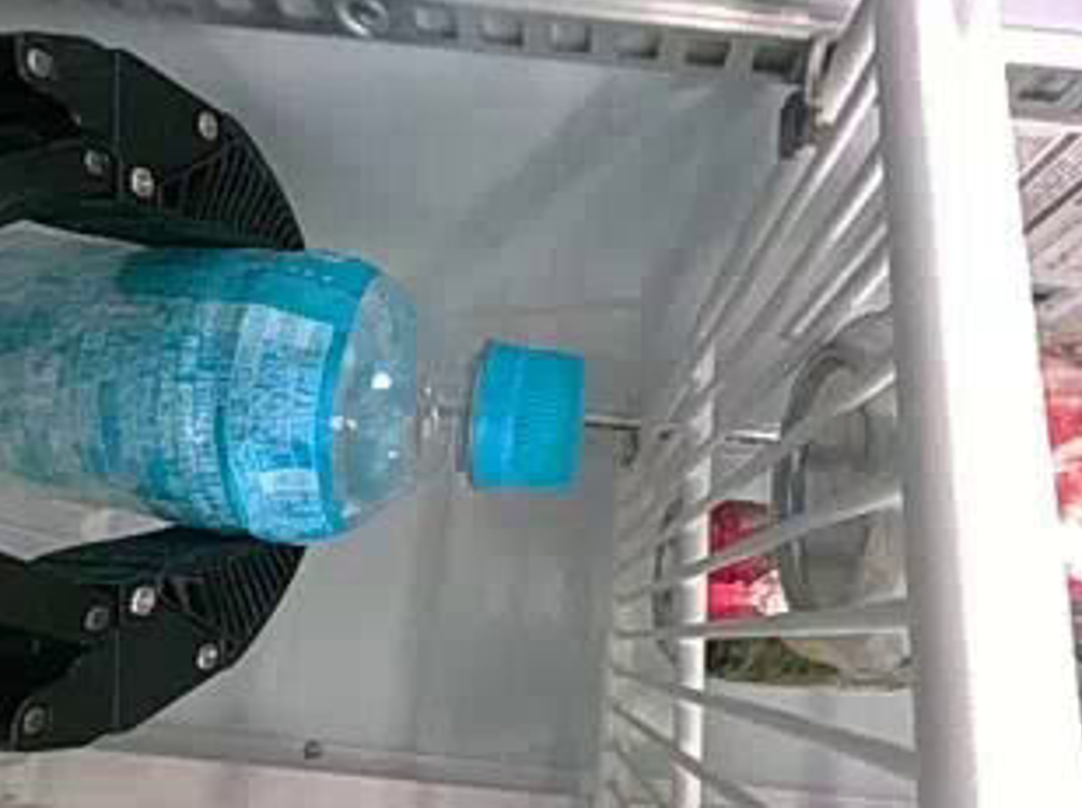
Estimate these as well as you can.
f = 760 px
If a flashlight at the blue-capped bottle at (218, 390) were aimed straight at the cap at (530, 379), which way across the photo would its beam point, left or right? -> right
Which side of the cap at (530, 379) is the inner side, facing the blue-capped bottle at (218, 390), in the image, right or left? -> left
